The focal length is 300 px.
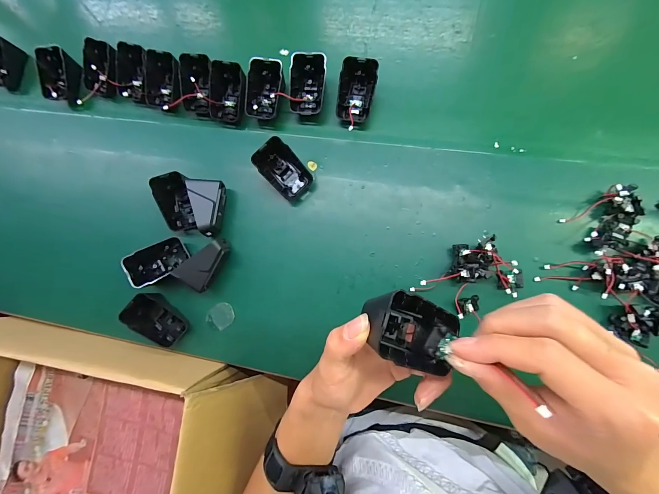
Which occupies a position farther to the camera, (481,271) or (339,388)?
(481,271)

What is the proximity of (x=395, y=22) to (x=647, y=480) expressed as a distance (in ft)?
1.649

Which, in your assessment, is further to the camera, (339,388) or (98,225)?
(98,225)

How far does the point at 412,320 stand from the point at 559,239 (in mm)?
229

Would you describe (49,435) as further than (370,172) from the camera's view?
Yes

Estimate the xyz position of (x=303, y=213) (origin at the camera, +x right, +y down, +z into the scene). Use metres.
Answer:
(-0.032, -0.042, 0.371)

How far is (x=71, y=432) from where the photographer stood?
0.439 metres

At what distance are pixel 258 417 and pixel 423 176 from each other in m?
0.357

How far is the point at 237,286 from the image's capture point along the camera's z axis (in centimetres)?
37.1

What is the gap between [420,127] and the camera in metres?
0.385

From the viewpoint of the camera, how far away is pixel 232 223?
379 mm

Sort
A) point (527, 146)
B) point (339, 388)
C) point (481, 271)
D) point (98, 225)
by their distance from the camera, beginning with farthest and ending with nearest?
point (98, 225) → point (527, 146) → point (481, 271) → point (339, 388)

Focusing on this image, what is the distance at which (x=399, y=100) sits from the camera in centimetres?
39.0

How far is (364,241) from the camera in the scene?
1.167ft

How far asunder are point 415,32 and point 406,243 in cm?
28.3

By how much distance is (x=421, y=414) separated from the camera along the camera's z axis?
41.6 centimetres

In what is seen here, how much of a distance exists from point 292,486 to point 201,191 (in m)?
0.322

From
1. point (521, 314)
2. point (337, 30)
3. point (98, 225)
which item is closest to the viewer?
point (521, 314)

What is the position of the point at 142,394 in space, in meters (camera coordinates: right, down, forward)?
(-0.270, 0.212, 0.427)

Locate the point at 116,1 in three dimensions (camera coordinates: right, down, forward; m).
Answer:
(-0.327, -0.377, 0.456)

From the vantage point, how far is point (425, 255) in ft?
1.129

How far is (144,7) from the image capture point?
1.476ft

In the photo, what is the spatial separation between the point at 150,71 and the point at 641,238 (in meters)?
0.616
